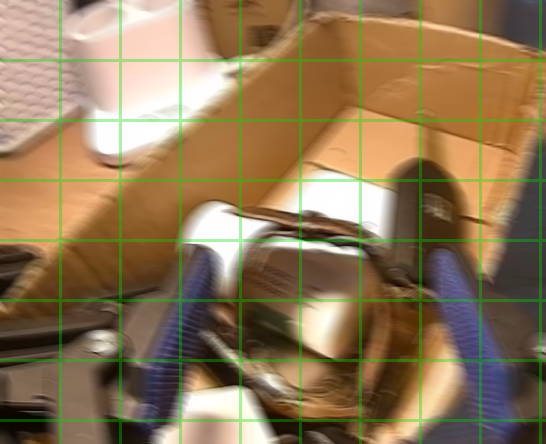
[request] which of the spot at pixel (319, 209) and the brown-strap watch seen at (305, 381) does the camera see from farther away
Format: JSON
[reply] {"answer": "spot at pixel (319, 209)"}
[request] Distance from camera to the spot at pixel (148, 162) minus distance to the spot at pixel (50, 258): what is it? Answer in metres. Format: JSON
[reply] {"answer_m": 0.024}
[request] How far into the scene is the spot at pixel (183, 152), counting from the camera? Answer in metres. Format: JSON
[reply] {"answer_m": 0.192}
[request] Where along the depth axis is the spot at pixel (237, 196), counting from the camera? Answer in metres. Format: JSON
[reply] {"answer_m": 0.225}
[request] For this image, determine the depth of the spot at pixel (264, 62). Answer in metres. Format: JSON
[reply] {"answer_m": 0.212}
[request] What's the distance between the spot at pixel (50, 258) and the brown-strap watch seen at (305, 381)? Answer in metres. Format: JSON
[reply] {"answer_m": 0.101}
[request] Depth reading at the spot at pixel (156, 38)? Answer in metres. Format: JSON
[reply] {"answer_m": 0.272}
